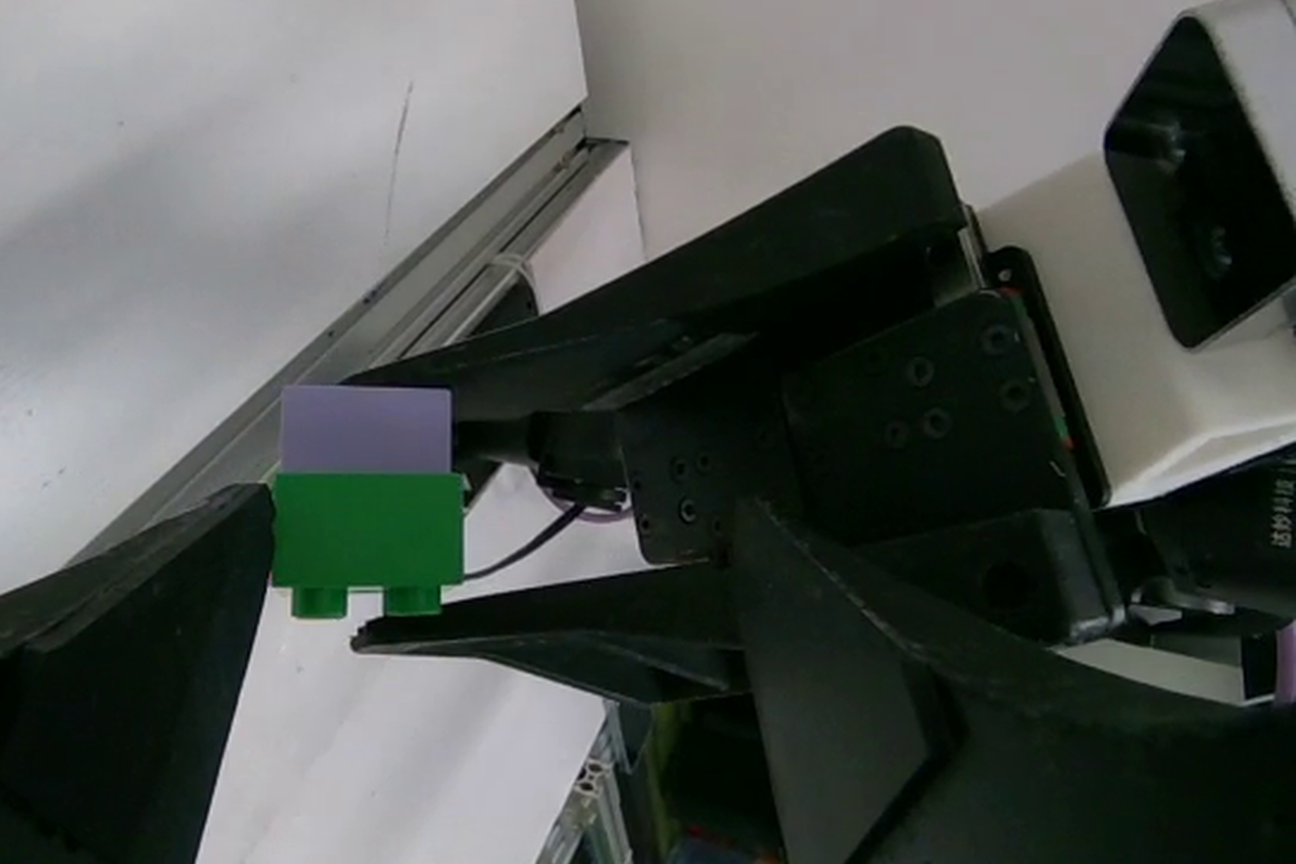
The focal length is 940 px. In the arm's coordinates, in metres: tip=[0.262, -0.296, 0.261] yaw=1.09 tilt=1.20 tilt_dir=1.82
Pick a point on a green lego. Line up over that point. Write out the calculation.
Green lego: pixel (351, 529)
Going straight down, the gripper lands at: (390, 492)
Error right in the image ≈ -0.006 m
Error up in the image ≈ -0.006 m
Image right, in the arm's axes = (cos(yaw), sin(yaw)) = (cos(1.09), sin(1.09)) = (0.462, 0.887)
Image up, in the arm's axes = (-sin(yaw), cos(yaw)) = (-0.887, 0.462)
Move = error right × image right + error up × image up = -0.006 × (0.462, 0.887) + (-0.006) × (-0.887, 0.462) = (0.003, -0.008) m
New position = tip + move = (0.262, -0.296) + (0.003, -0.008) = (0.265, -0.304) m
Distance to move = √(0.003² + (-0.008)²) = 0.009 m
Already lined up (within 0.02 m)? 0.009 < 0.02, so yes
